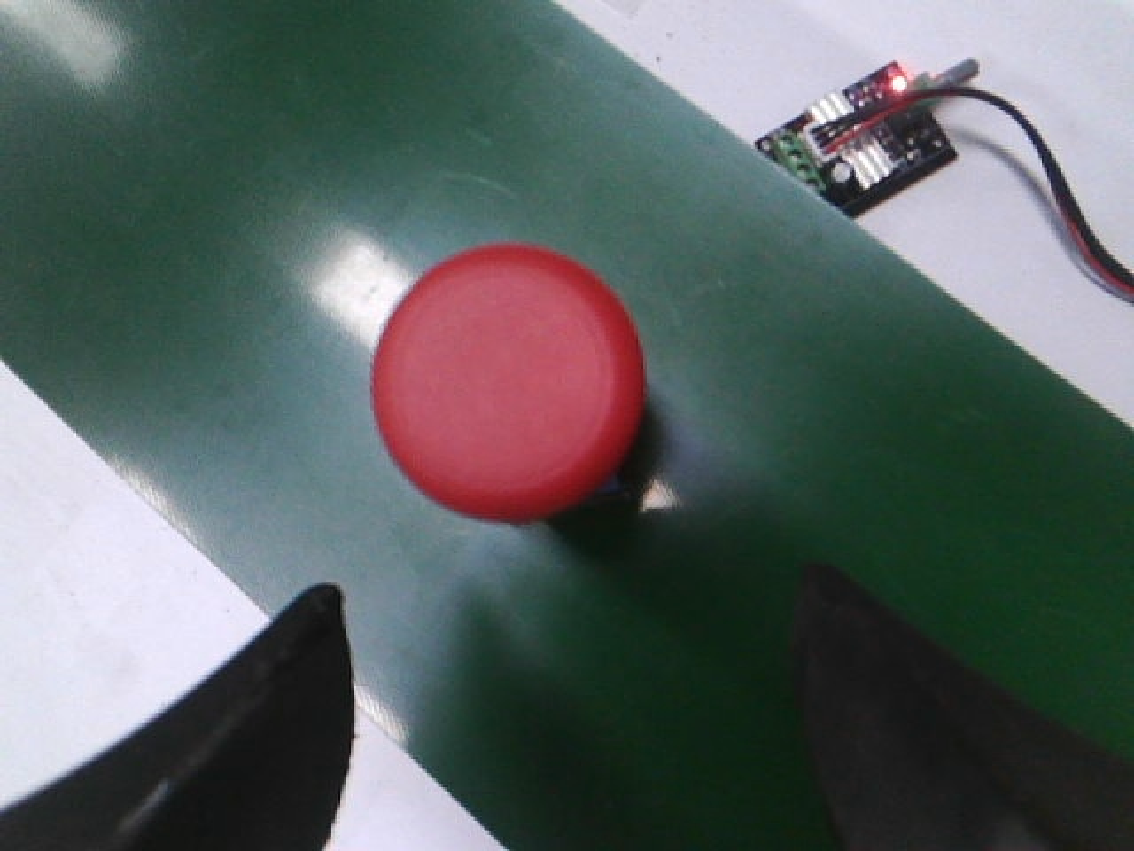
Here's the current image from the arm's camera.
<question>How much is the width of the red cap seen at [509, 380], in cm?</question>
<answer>Close to 3.8 centimeters.</answer>
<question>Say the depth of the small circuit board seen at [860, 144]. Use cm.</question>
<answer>About 25.3 centimeters.</answer>
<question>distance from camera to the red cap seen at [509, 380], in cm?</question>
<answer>Estimated at 11.7 centimeters.</answer>
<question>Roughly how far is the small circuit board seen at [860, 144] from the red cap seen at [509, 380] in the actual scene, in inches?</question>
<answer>Straight line: 7.1 inches.</answer>
